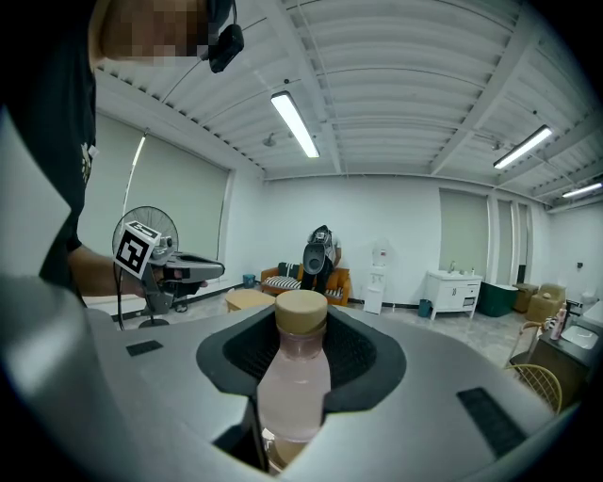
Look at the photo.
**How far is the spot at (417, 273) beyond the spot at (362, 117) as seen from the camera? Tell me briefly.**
0.85 m, approximately.

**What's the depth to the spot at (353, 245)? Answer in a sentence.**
It's about 2.92 m away.

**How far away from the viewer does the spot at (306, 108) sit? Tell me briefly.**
Close to 1.54 m.

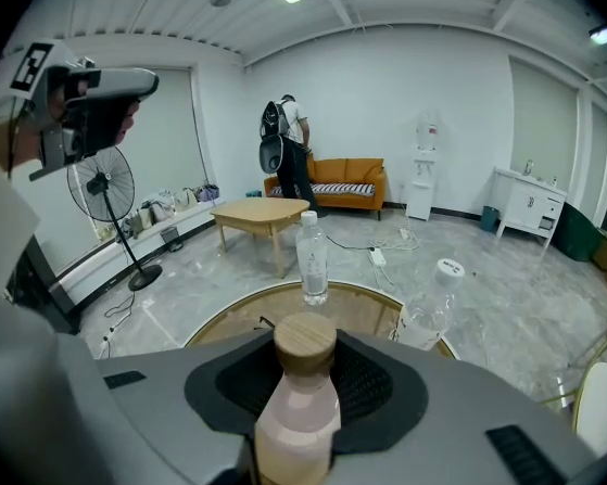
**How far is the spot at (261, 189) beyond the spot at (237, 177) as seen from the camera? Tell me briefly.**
0.56 m, approximately.

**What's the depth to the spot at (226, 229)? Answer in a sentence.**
It's about 2.38 m away.

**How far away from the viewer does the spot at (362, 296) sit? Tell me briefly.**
Close to 0.44 m.

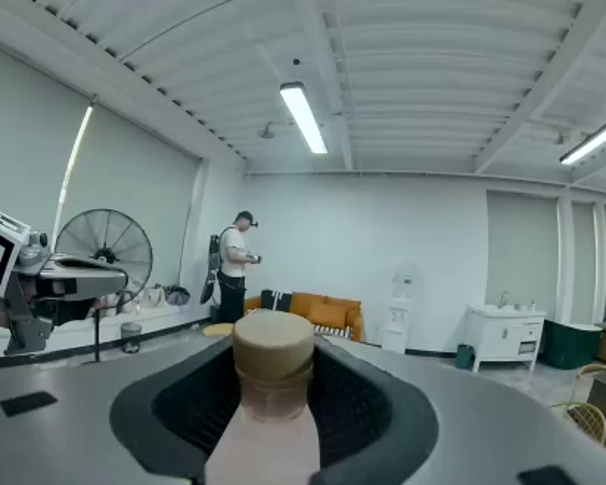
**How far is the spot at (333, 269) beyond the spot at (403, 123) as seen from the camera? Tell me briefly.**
1.16 m, approximately.

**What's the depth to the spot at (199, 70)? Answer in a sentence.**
It's about 1.74 m away.

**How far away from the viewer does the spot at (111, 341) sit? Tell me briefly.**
Close to 1.90 m.

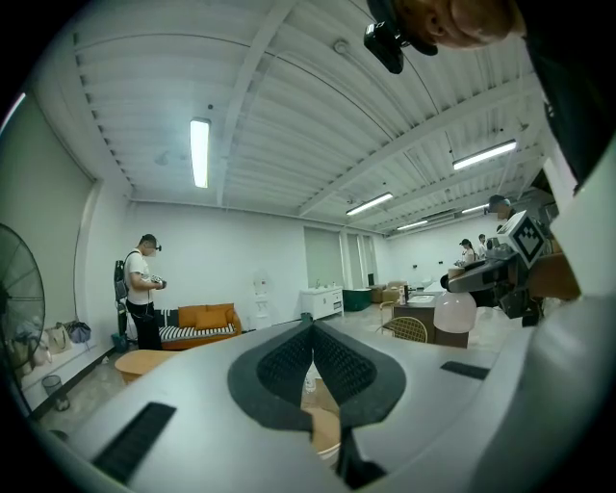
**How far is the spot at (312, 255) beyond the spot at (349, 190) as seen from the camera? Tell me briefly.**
1.05 m, approximately.

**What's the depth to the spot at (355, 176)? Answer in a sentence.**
It's about 2.32 m away.

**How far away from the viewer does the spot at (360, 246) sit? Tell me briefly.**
Close to 5.49 m.

